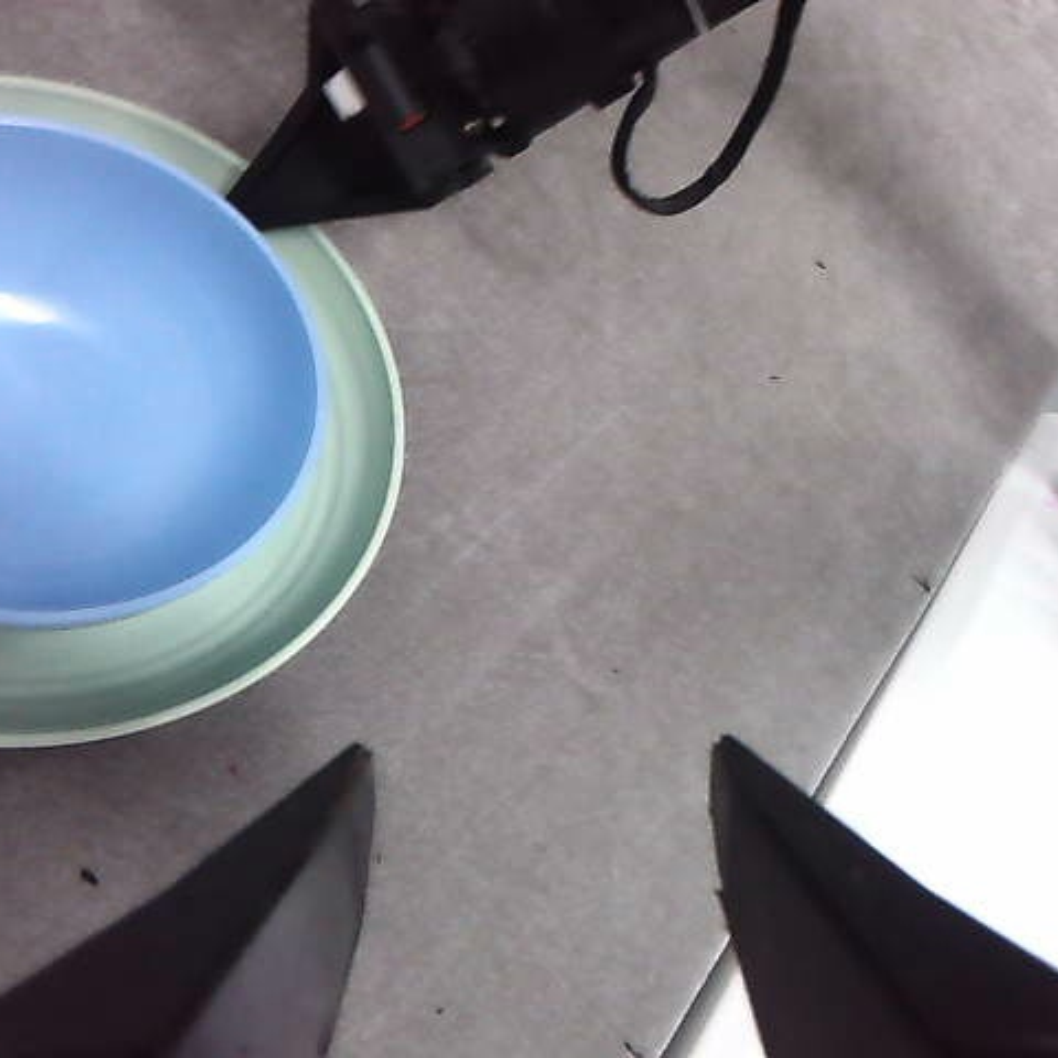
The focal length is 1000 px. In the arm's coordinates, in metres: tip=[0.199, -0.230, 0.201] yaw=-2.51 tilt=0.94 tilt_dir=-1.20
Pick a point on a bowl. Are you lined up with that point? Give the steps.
Bowl: at (47, 364)
Where the gripper would land if lowered straight down: (329, 964)
Error right in the image ≈ -0.101 m
Error up in the image ≈ 0.148 m
Image right, in the arm's axes = (cos(yaw), sin(yaw)) = (cos(-2.51), sin(-2.51)) = (-0.807, -0.590)
Image up, in the arm's axes = (-sin(yaw), cos(yaw)) = (0.590, -0.807)
Move = error right · image right + error up · image up = -0.101 · (-0.807, -0.590) + 0.148 · (0.590, -0.807) = (0.169, -0.060) m
Target = tip + move = (0.199, -0.230) + (0.169, -0.060) = (0.368, -0.290) m
Distance to move = √(0.169² + (-0.060)²) = 0.179 m
Lined up (within 0.02 m)? 0.179 ≥ 0.02, so no
